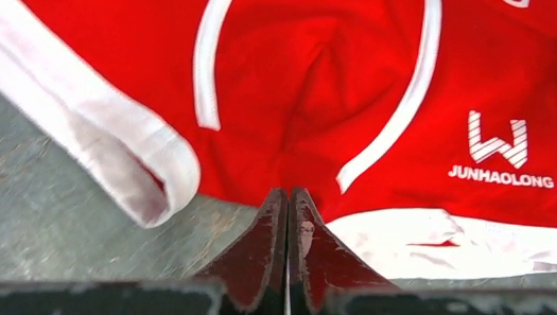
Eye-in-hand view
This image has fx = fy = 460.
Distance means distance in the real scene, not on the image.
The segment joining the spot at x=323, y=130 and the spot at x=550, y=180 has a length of 5.5 in.
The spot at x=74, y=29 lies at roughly 8.1 in from the camera.
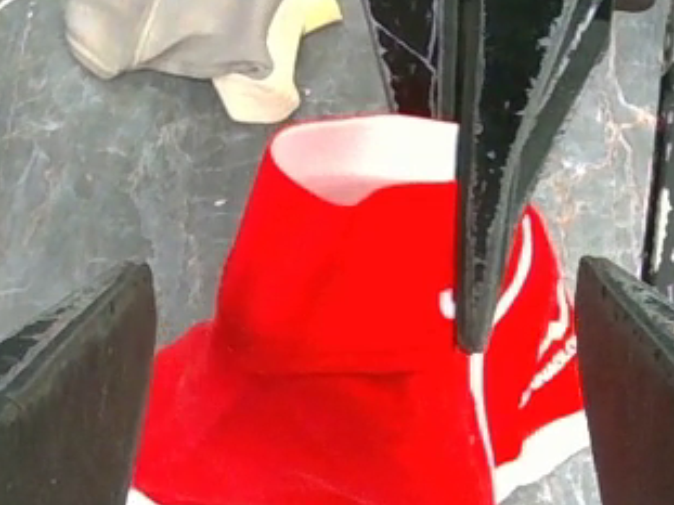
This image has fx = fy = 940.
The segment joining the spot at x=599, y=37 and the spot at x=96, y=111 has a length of 15.1 in.
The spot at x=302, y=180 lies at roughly 6.0 in from the camera.
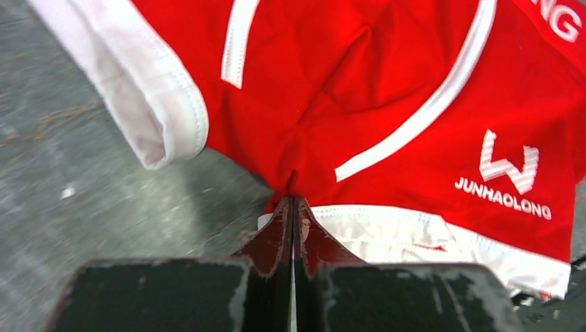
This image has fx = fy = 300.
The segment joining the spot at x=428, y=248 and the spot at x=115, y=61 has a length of 7.0 in.
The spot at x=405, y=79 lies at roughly 6.3 in from the camera.
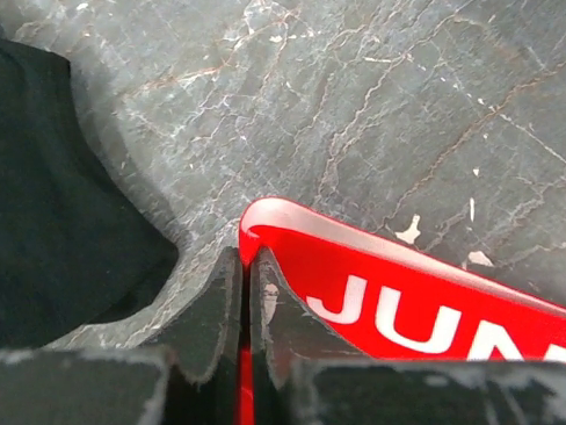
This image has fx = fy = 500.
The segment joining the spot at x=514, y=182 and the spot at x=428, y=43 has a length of 2.3 in.
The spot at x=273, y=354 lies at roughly 2.9 in from the camera.
